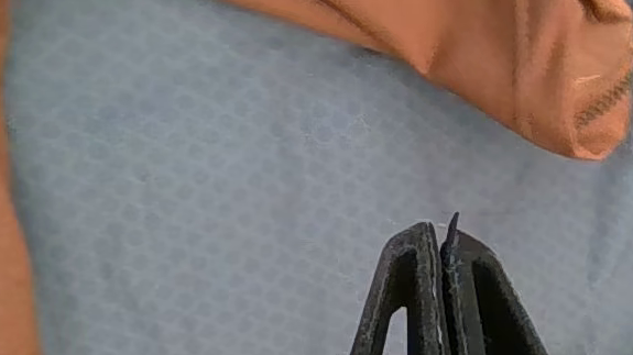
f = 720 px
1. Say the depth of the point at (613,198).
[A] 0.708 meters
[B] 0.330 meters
B
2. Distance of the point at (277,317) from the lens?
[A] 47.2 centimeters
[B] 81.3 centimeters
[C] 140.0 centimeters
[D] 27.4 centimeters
D
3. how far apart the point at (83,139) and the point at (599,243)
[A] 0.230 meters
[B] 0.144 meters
A
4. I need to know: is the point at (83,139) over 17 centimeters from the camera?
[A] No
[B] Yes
B
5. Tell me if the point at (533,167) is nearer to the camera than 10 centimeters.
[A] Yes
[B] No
B
